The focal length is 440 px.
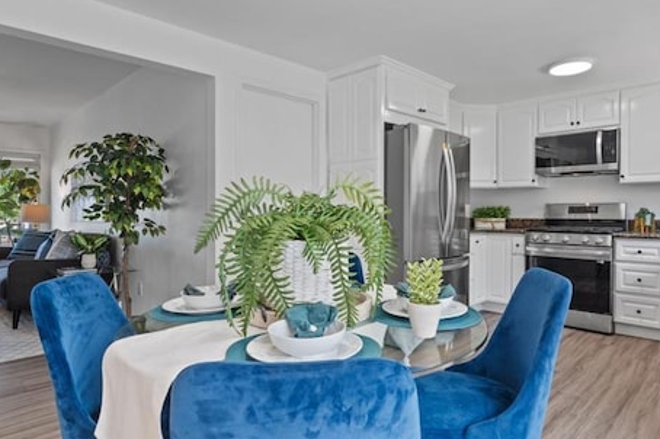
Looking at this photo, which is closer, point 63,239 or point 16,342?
point 16,342

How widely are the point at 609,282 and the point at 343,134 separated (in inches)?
102

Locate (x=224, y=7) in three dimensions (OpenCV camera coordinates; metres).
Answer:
(-0.61, -1.23, 2.57)

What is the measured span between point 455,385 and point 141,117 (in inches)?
153

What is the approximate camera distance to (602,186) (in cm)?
421

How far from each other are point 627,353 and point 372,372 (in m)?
3.42

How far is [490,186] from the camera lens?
4.71m

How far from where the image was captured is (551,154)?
428 cm

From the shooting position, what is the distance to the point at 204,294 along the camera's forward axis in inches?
60.0

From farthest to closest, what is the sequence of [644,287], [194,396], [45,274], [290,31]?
[45,274], [644,287], [290,31], [194,396]

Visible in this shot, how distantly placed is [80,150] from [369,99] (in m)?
2.44

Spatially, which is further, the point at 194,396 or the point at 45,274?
the point at 45,274

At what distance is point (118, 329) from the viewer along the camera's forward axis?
4.96 ft

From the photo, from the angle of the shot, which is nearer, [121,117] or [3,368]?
[3,368]

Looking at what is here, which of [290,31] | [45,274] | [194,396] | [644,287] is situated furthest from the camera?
[45,274]

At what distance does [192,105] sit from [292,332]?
9.29 feet

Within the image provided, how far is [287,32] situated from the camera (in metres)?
2.90

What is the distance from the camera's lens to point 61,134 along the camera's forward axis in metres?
6.47

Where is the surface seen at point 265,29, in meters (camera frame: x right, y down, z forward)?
(-0.41, -1.24, 2.87)

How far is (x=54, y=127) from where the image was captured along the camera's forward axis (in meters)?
6.77

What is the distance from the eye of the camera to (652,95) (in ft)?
11.9

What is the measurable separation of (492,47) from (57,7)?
2693 millimetres

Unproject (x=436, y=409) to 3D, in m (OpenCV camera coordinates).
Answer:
(0.31, 0.55, 1.28)
